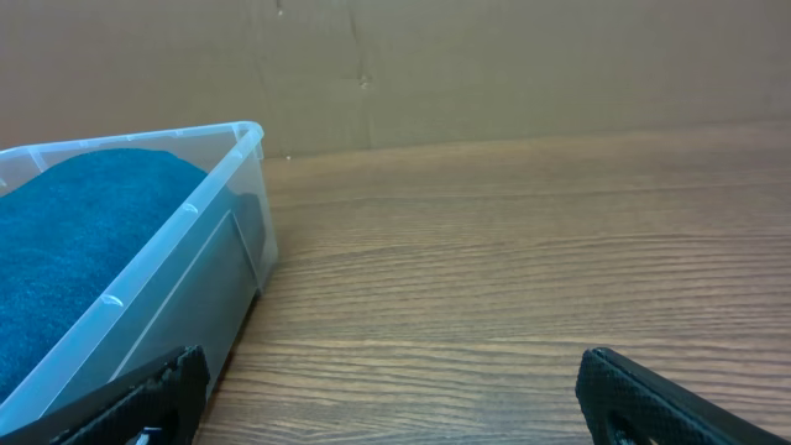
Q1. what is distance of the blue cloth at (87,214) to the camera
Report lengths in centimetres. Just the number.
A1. 26.6

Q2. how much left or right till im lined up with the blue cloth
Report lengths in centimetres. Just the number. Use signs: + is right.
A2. -20.5

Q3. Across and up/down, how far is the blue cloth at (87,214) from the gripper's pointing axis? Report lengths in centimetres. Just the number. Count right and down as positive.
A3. -20.5, 3.5

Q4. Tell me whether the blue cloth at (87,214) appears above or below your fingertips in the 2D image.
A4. above

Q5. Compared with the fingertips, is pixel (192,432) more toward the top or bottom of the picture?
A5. bottom

